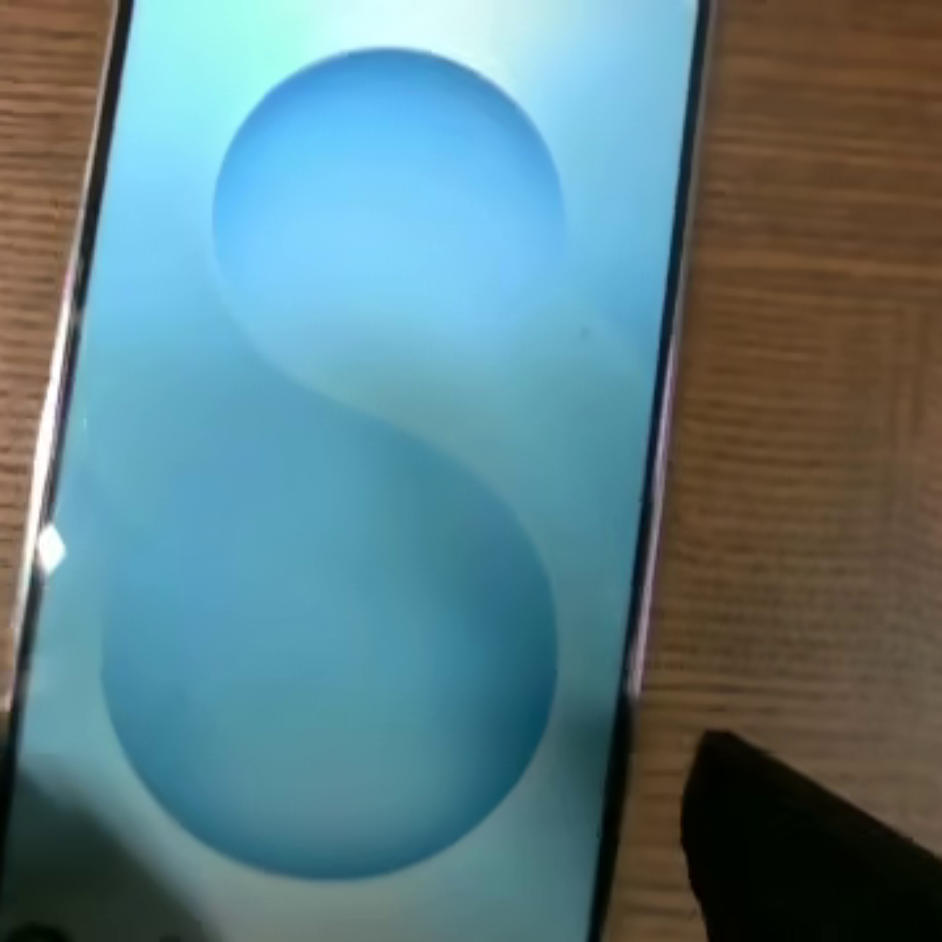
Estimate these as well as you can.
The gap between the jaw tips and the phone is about 0.025 m.
